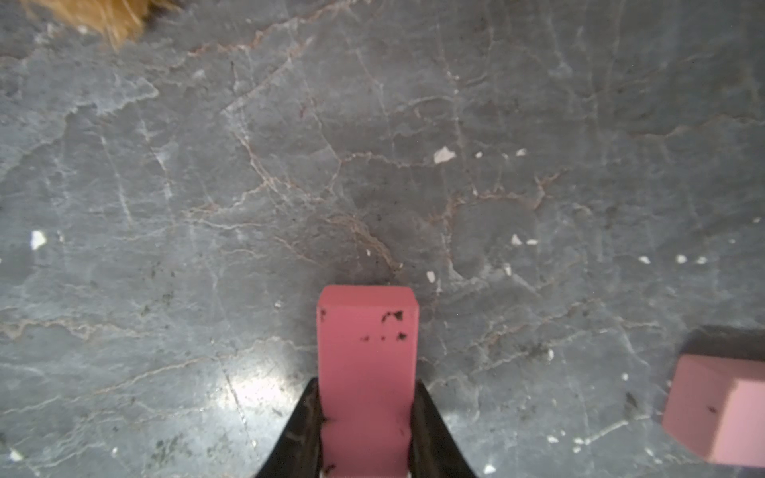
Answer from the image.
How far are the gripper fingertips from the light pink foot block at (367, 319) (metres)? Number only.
0.031
